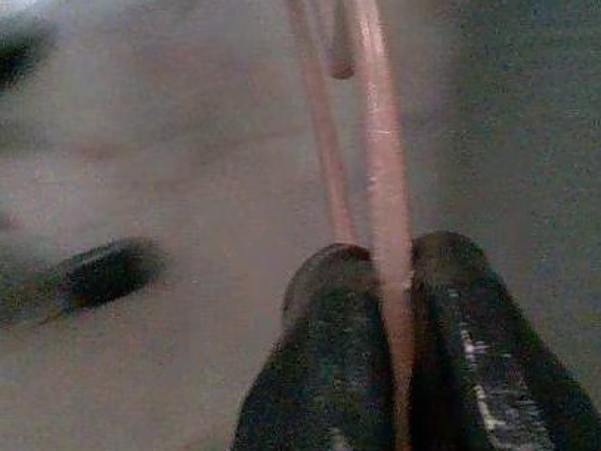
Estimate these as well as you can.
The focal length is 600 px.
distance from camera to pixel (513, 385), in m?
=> 0.060 metres.
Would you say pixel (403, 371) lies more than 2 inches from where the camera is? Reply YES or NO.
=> YES.
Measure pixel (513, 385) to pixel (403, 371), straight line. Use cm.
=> 1.8 centimetres.
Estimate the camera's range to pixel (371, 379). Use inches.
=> 2.4 inches.
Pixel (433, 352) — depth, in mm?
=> 68 millimetres.
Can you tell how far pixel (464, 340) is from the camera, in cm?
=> 6.4 centimetres.
